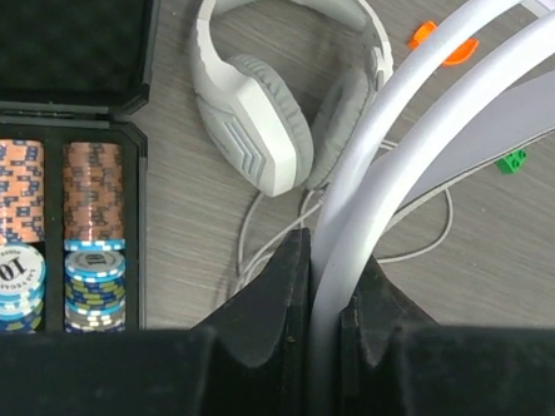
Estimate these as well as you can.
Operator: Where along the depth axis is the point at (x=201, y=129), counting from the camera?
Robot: 19.0 in
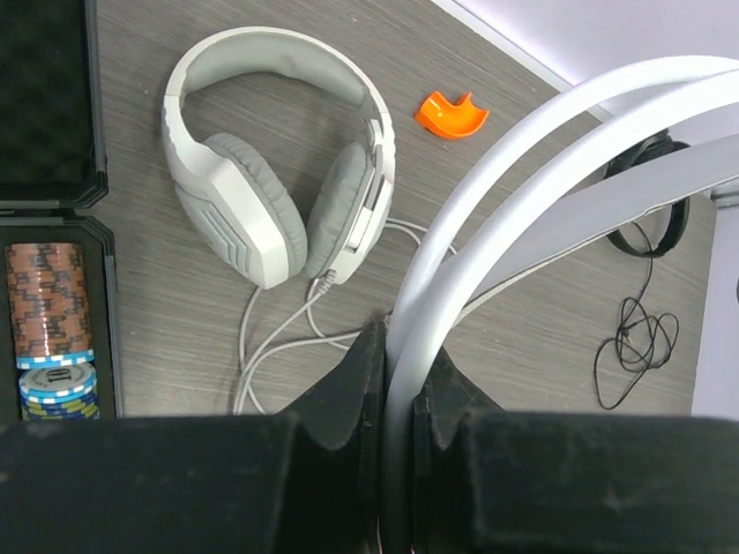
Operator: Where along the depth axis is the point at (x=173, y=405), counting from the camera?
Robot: 15.8 in
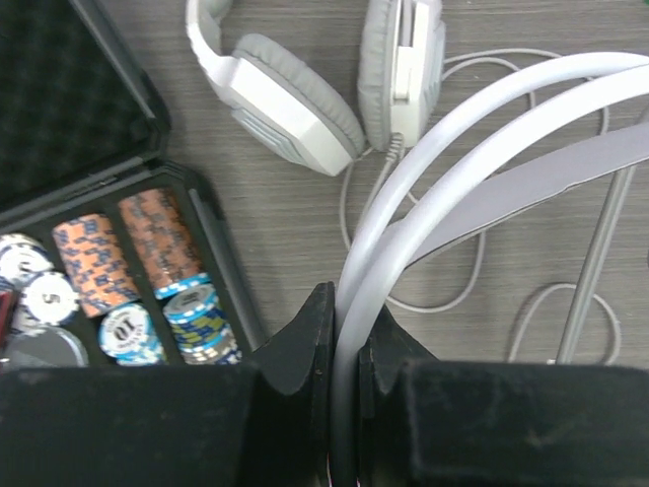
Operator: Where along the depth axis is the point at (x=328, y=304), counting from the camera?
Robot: 4.7 in
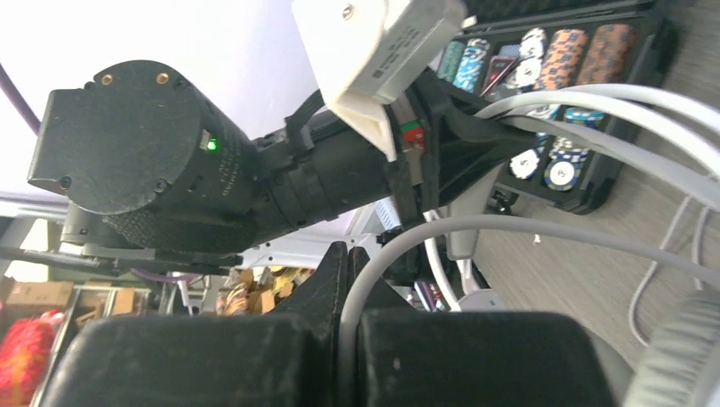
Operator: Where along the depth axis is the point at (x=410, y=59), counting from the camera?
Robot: 4.5 in
